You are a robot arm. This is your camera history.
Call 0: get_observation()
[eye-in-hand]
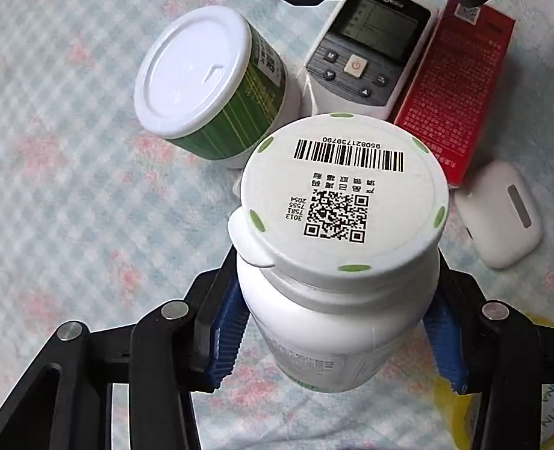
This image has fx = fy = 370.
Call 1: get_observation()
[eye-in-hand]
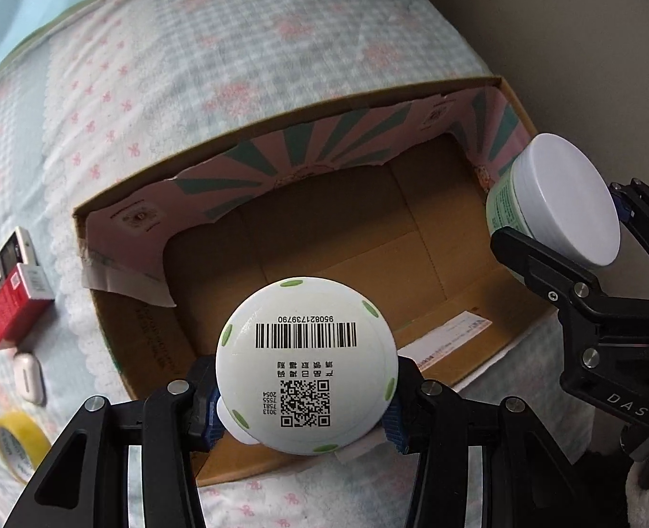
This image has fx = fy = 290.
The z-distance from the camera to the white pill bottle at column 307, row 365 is 6.7 centimetres.
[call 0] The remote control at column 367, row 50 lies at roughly 18.3 centimetres from the camera.
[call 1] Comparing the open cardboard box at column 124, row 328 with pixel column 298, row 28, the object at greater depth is pixel column 298, row 28.
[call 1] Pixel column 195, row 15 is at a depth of 24.2 centimetres.
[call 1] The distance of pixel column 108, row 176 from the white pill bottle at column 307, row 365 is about 27.1 centimetres.
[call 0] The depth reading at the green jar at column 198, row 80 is 15.1 centimetres.
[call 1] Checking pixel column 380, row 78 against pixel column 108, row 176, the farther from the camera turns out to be pixel column 380, row 78.
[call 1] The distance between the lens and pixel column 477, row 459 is 23.4 centimetres.
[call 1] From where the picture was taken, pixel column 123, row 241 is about 15.8 centimetres away.
